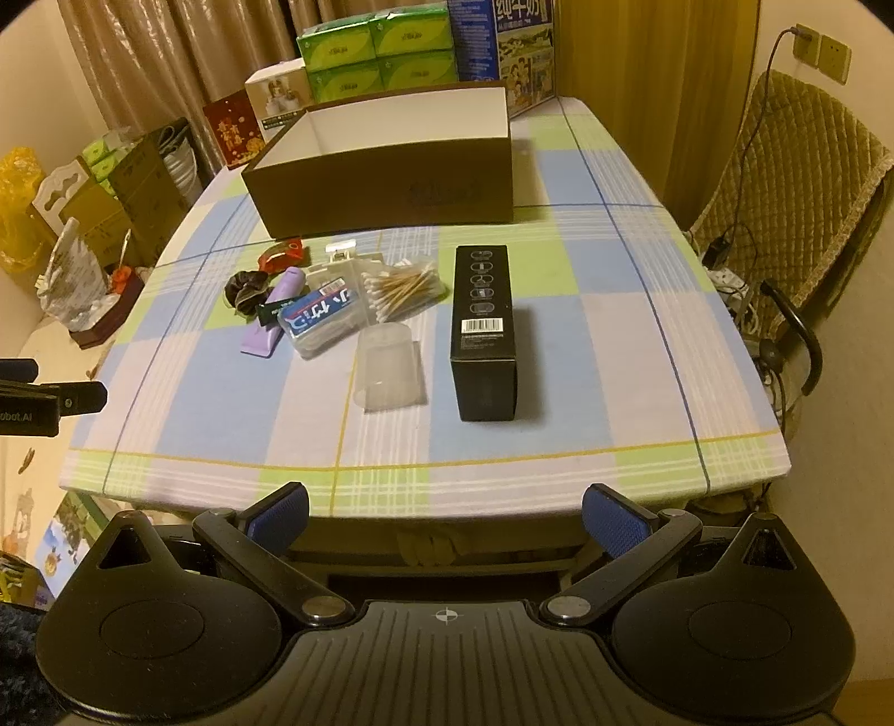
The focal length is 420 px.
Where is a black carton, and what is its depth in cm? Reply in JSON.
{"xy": [482, 331], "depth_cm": 28.4}
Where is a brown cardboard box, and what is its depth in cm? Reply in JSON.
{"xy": [150, 205], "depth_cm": 108.8}
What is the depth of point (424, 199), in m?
0.465
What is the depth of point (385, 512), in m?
0.300
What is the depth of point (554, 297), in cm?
40.4
